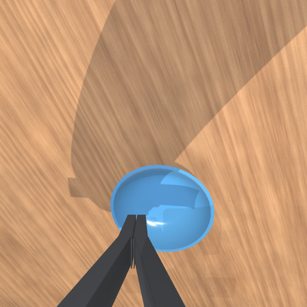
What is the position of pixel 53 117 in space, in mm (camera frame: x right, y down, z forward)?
(-103, -36, 154)

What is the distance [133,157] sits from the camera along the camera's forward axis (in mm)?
156

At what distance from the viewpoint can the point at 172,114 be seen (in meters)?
0.138

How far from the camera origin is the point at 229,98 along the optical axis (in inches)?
5.01

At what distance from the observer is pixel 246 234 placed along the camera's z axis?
6.58 inches

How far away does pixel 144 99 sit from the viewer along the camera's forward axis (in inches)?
5.38

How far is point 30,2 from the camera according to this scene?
12.5 centimetres

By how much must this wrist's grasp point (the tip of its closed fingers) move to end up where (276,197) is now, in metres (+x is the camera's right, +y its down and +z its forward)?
(0.136, -0.016, 0.025)

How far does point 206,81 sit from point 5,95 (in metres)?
0.197

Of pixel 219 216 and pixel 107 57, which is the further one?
pixel 219 216

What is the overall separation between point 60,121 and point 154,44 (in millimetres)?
116

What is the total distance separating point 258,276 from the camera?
0.183 meters

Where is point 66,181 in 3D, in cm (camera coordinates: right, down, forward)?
(-10.2, 3.3, 17.7)

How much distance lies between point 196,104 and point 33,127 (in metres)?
0.169

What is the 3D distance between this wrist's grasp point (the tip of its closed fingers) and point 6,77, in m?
0.189

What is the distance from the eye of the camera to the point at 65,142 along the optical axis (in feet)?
0.529

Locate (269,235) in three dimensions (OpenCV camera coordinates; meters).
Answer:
(0.126, 0.089, 0.163)

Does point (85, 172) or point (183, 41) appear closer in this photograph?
point (183, 41)

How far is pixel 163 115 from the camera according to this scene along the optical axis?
0.456 ft

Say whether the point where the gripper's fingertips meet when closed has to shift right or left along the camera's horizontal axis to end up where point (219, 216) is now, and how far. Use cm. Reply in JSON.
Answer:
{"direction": "right", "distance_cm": 8.6}

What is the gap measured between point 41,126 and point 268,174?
23.3cm

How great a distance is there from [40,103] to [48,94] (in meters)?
0.013

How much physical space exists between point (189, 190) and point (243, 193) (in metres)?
0.055
